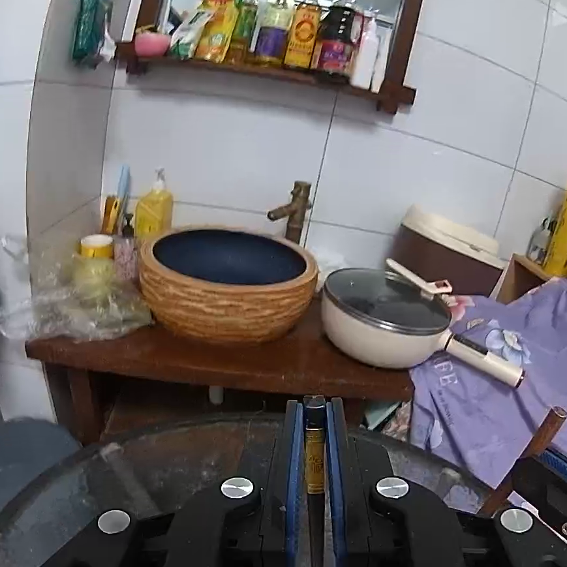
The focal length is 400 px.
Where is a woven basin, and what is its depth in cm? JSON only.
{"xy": [213, 284], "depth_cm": 68.1}
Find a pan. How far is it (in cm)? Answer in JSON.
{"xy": [387, 320], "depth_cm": 75.2}
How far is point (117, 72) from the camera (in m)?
0.819
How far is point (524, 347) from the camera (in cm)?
81.6
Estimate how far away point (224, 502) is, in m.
0.074
